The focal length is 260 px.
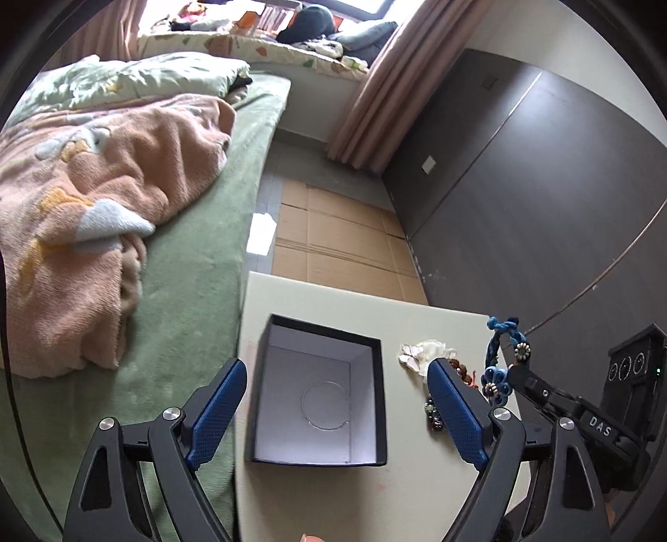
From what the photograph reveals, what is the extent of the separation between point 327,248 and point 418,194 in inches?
25.28

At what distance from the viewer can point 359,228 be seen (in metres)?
1.211

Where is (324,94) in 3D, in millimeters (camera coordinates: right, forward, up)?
(-66, 1204, 1167)

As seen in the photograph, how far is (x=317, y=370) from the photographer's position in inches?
9.70

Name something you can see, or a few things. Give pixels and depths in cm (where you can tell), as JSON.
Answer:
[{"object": "thin silver bangle", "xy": [326, 405]}, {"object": "dark wall", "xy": [542, 200], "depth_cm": 60.6}, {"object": "green cover", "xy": [196, 275], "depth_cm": 24.8}, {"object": "pale table", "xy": [317, 496], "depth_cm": 17.2}, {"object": "black box", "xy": [377, 400], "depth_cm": 20.0}, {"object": "pink blanket", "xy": [104, 200]}]

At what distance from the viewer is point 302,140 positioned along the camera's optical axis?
4.754ft

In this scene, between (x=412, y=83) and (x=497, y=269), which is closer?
(x=497, y=269)

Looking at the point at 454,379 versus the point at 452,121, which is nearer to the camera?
the point at 454,379

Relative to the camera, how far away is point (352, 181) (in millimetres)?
1484

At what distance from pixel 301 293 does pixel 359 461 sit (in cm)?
19.1

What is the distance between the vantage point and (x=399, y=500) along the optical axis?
192 mm

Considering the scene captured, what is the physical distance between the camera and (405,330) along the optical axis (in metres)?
0.332

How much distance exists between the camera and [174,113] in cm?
26.2

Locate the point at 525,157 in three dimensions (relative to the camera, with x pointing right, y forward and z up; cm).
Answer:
(70.2, 66.1, 49.2)

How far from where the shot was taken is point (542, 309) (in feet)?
1.934

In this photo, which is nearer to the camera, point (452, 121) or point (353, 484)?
point (353, 484)

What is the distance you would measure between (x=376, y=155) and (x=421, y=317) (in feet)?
4.798

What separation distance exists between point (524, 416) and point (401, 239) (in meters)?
1.021
